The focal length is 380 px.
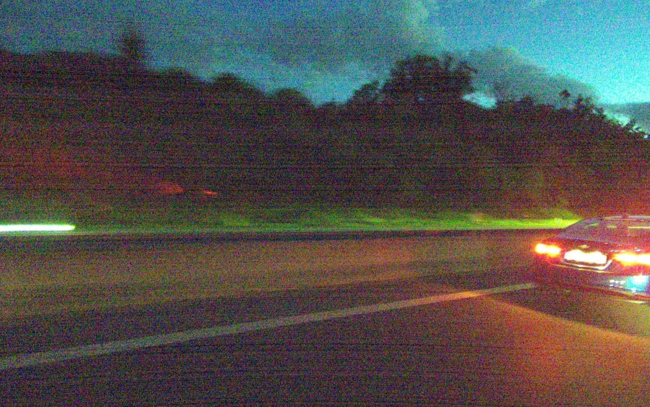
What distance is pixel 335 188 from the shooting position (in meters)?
33.9

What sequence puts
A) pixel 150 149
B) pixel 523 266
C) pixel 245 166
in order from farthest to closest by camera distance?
pixel 245 166 > pixel 150 149 > pixel 523 266

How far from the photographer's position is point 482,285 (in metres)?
4.40

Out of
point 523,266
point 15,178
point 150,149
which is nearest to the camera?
point 523,266

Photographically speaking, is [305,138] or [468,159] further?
[468,159]

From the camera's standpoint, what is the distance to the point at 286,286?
6.62 m

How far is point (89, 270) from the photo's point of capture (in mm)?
5274

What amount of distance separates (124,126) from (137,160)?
596cm

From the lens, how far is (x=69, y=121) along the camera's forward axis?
31390 millimetres

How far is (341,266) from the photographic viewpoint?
24.1 feet

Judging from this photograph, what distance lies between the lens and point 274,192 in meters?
31.7

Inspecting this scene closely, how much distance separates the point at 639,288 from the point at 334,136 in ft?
148

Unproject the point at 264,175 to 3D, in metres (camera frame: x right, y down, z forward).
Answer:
(-5.44, -2.37, 33.86)

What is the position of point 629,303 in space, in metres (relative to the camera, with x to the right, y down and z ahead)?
(3.55, 1.12, 4.36)

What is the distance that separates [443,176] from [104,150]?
38.6 metres

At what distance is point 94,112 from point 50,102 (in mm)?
3425

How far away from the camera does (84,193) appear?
81.9ft

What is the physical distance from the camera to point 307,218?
30416mm

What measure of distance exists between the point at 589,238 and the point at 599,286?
0.54m

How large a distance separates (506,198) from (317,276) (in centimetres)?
4782

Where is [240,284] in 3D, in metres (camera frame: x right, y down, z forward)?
(-1.41, 1.30, 6.30)

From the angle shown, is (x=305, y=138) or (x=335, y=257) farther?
(x=305, y=138)

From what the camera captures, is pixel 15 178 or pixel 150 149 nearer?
pixel 15 178
